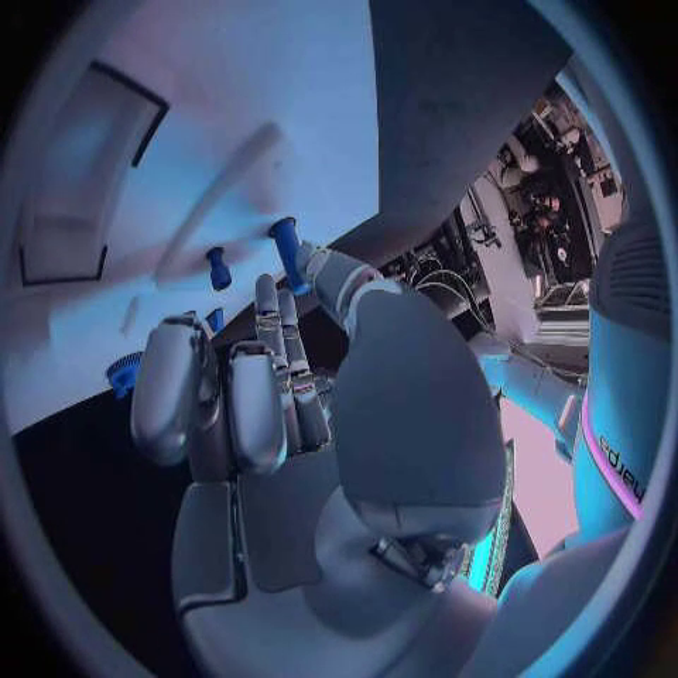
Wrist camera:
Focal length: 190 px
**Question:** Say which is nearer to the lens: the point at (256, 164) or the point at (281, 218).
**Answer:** The point at (256, 164)

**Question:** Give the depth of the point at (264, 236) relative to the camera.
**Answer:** 0.125 metres

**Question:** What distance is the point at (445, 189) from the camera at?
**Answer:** 0.218 metres

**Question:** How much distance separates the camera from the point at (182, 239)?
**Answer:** 0.079 metres

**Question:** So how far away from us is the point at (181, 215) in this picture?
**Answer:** 0.067 metres

